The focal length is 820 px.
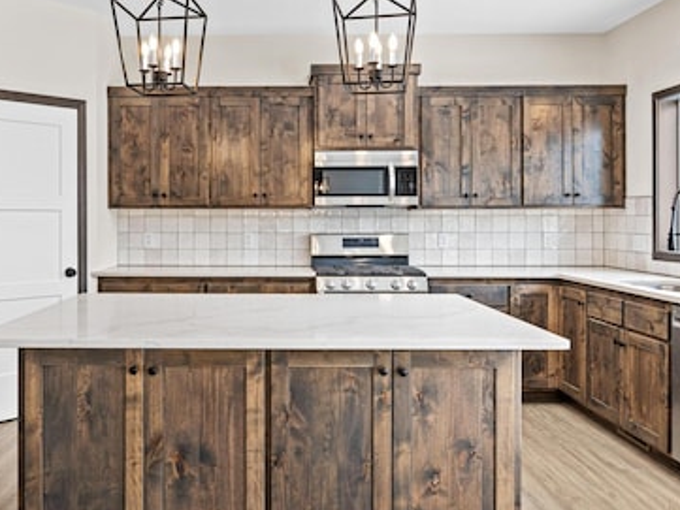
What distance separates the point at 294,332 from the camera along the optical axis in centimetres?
267

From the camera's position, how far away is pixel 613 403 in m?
4.90

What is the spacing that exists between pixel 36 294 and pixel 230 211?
1.71 m

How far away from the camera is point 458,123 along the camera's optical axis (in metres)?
6.12

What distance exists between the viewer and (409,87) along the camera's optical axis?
598 cm

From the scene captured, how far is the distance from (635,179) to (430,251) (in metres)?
1.50

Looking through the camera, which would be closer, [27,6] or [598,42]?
[27,6]

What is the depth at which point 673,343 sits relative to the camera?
13.7 feet

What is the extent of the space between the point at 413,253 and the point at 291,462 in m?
3.79

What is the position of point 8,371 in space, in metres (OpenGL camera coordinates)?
(-2.06, -0.72, -4.92)

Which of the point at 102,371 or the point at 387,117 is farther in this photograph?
the point at 387,117

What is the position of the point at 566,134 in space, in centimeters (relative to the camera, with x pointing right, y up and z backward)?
(161, 85, -617)

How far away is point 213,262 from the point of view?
20.4ft

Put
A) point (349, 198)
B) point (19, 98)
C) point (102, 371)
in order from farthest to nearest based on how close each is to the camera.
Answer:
point (349, 198) → point (19, 98) → point (102, 371)

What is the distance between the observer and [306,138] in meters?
5.99

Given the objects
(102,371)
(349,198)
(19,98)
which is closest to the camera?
(102,371)

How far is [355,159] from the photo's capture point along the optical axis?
233 inches

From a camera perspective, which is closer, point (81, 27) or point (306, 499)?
point (306, 499)

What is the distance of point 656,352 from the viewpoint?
4.35m

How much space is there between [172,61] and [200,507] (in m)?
1.48

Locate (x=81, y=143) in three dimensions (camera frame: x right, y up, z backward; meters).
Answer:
(-1.71, 0.74, -5.36)

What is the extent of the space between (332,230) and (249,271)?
0.88m

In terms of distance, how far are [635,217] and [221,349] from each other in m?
4.18
